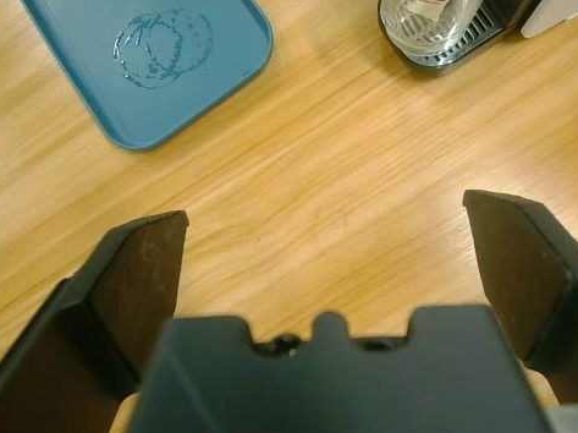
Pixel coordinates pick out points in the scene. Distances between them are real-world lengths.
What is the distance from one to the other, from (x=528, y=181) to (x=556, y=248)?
24.8cm

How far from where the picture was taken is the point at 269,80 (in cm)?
32.5

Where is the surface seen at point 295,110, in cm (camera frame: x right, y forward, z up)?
(0.6, 31.8, 9.0)

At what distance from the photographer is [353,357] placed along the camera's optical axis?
49 millimetres

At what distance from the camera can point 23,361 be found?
0.212 feet

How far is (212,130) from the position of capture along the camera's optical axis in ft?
1.076

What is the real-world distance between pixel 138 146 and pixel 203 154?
0.054 m

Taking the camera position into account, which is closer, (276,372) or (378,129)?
(276,372)

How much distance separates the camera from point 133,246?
0.095 meters

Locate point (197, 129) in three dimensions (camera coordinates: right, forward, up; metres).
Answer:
(-0.079, 0.330, 0.075)

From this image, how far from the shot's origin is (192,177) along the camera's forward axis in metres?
0.326

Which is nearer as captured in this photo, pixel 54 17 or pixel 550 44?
pixel 550 44

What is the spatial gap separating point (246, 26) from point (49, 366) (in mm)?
325

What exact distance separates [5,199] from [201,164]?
182mm

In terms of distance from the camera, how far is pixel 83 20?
0.359 m

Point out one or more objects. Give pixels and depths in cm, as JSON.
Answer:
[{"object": "teal tray", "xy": [142, 23], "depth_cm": 34.9}]

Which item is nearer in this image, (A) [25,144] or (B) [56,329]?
(B) [56,329]

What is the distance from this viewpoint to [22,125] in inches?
14.07
